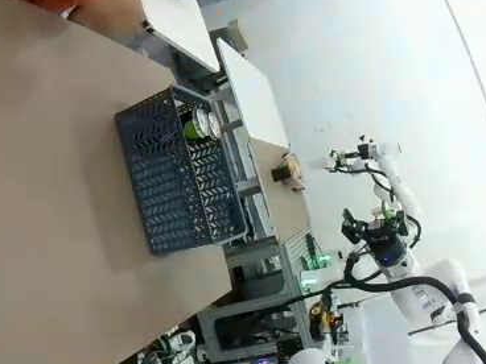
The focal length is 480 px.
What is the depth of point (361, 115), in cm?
403.9
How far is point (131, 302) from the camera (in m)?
0.77
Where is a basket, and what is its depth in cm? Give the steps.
Pixel: (181, 177)
Edge pixels: (157, 94), (200, 245)
Apparent size = √((200 − 157)² + (245 − 94)²) = 157 px
Real size ≈ 28.4 cm
Distance = focal length × real size ÷ apparent size = 480 × 28.4 ÷ 157 = 86.8 cm
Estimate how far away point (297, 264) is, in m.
2.79
